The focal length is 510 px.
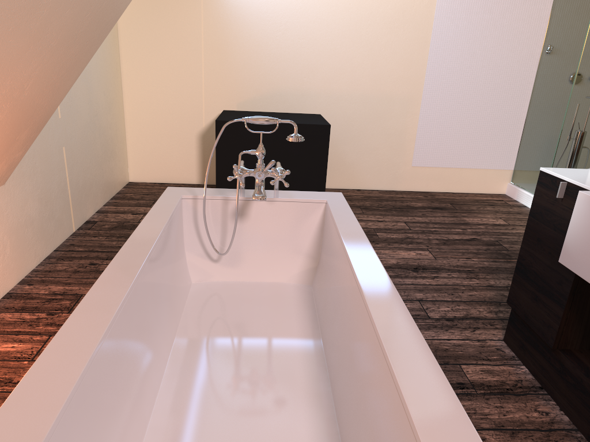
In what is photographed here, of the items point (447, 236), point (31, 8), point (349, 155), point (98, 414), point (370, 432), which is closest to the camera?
point (98, 414)

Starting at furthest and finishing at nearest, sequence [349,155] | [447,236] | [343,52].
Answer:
[349,155], [343,52], [447,236]

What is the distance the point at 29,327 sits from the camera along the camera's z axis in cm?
238

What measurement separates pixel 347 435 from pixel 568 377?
3.59ft

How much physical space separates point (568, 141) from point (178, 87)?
350cm

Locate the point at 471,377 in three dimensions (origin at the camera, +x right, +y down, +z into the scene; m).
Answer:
(0.75, 0.58, 2.17)

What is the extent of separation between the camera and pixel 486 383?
7.01 ft

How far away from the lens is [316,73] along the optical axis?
190 inches

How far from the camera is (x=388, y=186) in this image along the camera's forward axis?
17.3 ft

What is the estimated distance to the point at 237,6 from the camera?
4.59 meters

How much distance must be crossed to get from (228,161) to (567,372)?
2.77m

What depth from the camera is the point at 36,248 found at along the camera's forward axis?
9.89 ft

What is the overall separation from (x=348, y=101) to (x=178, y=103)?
1.62 metres

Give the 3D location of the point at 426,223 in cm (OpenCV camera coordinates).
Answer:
(109, -15, 422)

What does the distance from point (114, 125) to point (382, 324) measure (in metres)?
4.00

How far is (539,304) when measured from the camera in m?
2.11

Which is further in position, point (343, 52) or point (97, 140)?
point (343, 52)

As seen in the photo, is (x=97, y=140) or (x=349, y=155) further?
(x=349, y=155)

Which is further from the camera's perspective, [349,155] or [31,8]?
[349,155]

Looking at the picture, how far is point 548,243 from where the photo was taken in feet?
6.75

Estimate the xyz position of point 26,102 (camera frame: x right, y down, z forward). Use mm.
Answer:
(-1082, -562, 2059)

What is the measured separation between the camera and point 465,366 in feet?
7.37

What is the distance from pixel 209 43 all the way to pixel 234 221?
9.98 ft
